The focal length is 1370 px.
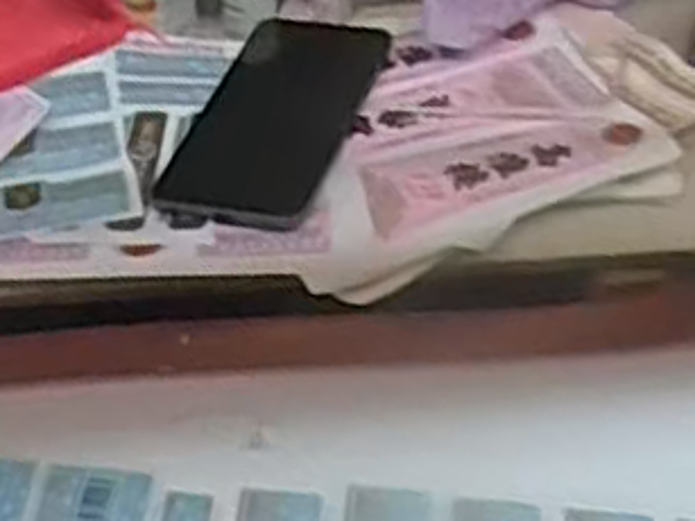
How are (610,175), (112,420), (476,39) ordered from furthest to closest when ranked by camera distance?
(476,39), (610,175), (112,420)

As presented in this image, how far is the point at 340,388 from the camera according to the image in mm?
577

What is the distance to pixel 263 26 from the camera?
74.0 cm

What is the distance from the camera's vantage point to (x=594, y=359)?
0.589 metres

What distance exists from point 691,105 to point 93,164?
0.955 feet

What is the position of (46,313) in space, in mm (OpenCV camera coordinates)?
(-134, 24, 600)

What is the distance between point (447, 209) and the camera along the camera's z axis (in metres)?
0.623

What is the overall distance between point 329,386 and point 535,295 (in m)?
0.101

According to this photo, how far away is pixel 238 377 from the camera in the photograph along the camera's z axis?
58.0 centimetres

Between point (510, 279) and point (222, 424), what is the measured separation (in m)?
0.143

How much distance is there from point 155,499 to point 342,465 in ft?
0.255

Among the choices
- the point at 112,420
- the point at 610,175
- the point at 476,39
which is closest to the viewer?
the point at 112,420

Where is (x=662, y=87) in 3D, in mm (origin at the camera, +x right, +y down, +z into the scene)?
(155, -85, 686)

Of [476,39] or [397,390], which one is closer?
[397,390]

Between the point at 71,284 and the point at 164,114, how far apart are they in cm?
12.3

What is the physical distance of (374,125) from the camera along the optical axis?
0.672m

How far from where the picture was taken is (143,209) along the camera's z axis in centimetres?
63.1

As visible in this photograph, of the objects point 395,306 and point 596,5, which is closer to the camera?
point 395,306

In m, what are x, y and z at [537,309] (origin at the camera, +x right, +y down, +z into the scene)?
(0.083, 0.021, 0.603)

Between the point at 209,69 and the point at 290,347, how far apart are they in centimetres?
19.4

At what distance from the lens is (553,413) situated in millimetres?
571

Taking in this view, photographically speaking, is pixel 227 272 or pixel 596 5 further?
pixel 596 5

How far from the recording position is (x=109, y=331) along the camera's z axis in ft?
1.949
